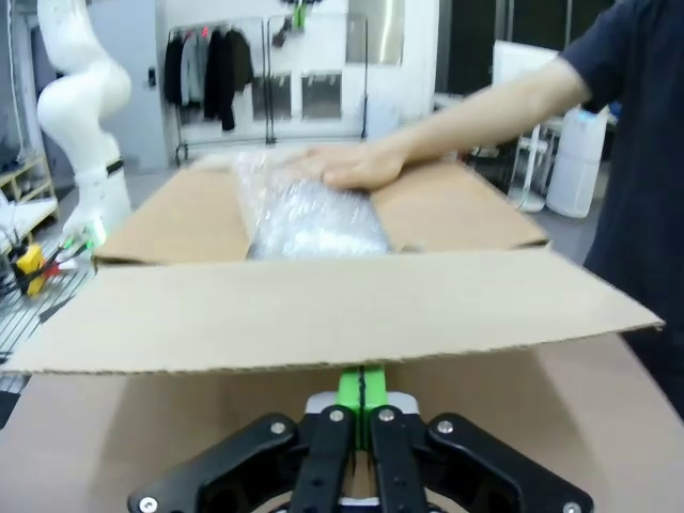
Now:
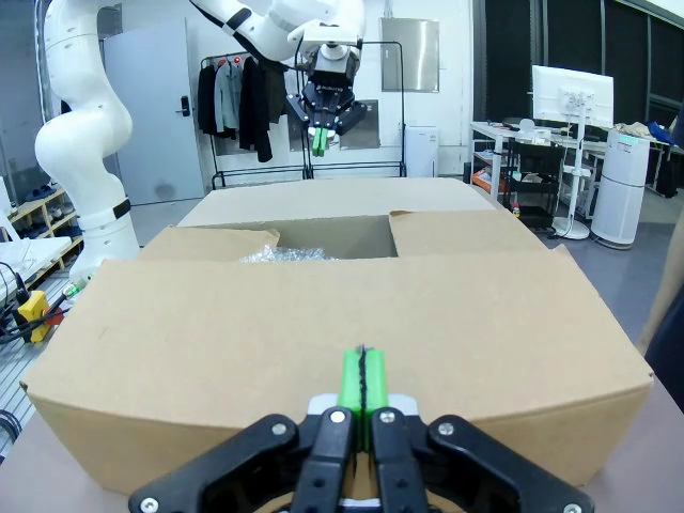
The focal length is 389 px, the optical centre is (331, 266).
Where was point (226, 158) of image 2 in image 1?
[189, 128]
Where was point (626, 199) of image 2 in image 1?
[581, 175]
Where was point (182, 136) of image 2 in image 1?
[147, 107]
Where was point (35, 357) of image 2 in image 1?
[33, 309]
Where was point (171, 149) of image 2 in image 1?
[136, 119]
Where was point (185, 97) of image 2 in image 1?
[152, 69]
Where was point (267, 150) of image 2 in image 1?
[231, 119]
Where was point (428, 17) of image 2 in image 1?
out of view
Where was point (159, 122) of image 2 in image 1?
hidden
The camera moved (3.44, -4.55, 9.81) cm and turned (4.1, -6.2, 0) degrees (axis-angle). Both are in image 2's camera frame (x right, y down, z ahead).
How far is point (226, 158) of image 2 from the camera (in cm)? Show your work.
Match in image 1: (189, 128)
Lens distortion: too large to triangulate
Depth by eye ≈ 385.5 cm
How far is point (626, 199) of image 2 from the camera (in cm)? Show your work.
Match in image 1: (581, 175)
Lens distortion: too large to triangulate
Depth by eye ≈ 210.7 cm
